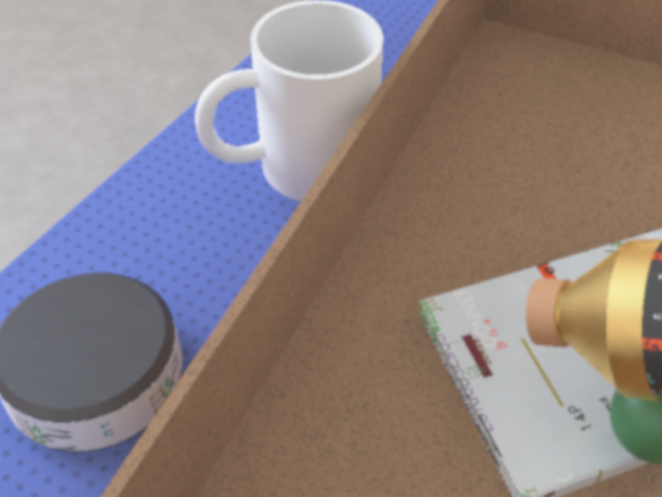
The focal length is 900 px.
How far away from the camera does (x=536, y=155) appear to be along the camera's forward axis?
55.5 centimetres

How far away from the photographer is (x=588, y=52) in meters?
0.625

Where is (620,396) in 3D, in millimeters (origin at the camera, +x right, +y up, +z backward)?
(128, -66, -393)

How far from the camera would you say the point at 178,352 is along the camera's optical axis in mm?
445

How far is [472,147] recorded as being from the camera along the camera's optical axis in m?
0.561

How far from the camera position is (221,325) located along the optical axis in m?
0.384

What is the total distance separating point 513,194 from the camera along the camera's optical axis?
533 mm

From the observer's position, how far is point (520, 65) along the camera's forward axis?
2.020 ft

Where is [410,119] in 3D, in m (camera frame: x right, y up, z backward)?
(0.049, 0.080, -0.550)

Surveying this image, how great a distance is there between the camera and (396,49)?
633mm

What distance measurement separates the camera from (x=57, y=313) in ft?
1.443

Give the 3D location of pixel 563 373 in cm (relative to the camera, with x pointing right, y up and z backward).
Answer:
(11.5, -6.1, -43.8)
